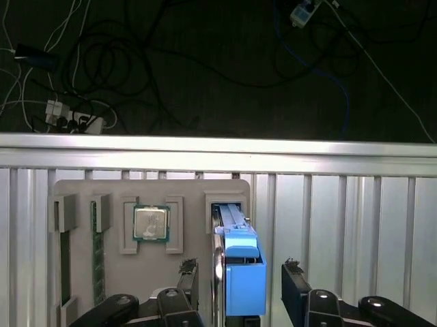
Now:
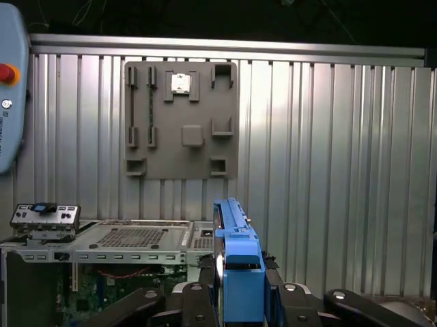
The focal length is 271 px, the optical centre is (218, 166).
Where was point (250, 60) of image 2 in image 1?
[272, 174]
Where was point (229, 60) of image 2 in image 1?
[236, 174]
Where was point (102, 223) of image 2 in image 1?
out of view
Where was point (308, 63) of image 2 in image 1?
[371, 177]
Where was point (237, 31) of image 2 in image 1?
[240, 59]
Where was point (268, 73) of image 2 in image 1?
[303, 195]
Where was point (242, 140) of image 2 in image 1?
hidden
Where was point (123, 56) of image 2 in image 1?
[52, 170]
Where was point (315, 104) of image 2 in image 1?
[380, 246]
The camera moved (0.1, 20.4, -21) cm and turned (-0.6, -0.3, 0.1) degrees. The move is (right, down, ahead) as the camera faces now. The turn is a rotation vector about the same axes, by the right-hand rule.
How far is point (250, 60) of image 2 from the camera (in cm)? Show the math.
Match in image 1: (272, 174)
Lens distortion: small
Corrected for the turn = (272, 174) rotated by (0.6, 0.3, -0.1) degrees = (273, 171)
Disparity in y = 171 - 60 = 111 px
Pixels from centre = 171 - 166 = 5 px
Depth = (focal length * move down - pixels from centre * move ahead) / disparity = (271 * 20.4 - 5 * (-21)) / 111 = (5528.4 - (-105)) / 111 = 5633.4 / 111 = 50.8 cm
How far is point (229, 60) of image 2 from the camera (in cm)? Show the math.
Match in image 1: (236, 174)
Lens distortion: small
Corrected for the turn = (236, 174) rotated by (0.6, 0.3, -0.1) degrees = (237, 171)
Disparity in y = 171 - 60 = 111 px
Pixels from centre = 171 - 166 = 5 px
Depth = (focal length * move down - pixels from centre * move ahead) / disparity = (271 * 20.4 - 5 * (-21)) / 111 = (5528.4 - (-105)) / 111 = 5633.4 / 111 = 50.8 cm
